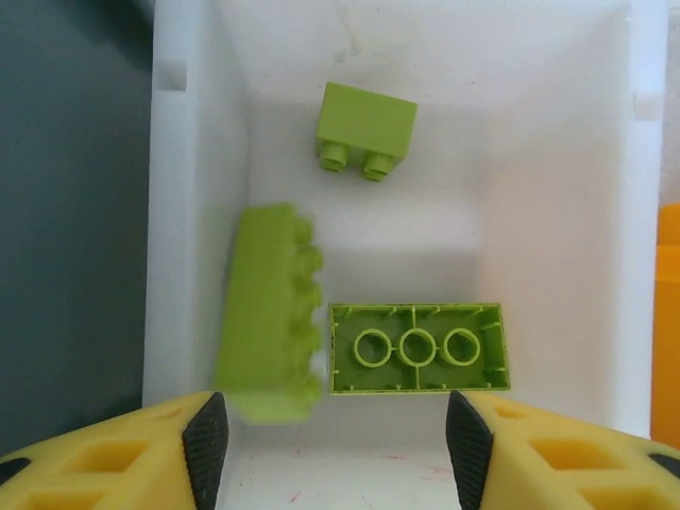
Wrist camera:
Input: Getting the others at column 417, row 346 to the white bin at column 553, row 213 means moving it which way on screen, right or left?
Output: Right
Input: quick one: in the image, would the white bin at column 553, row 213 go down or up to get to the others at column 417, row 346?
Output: Down
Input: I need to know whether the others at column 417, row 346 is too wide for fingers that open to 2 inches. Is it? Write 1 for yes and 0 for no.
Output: 0
